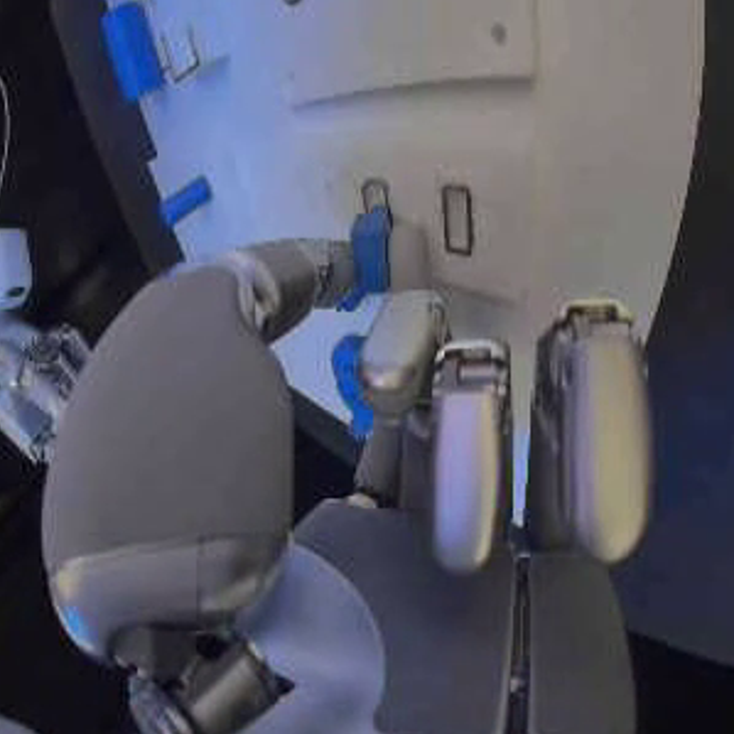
estimated depth of the surface at column 553, row 298:
0.12 meters
lens-to-surface at column 600, row 271 distance:
0.10 meters
the surface at column 506, row 195 distance from the surface at column 553, row 298:
0.04 meters
camera-to-surface at column 556, row 261 distance:
0.11 meters
sensor-to-surface at column 482, row 204 distance:
0.11 meters
lens-to-surface at column 506, row 195 distance:
0.10 meters
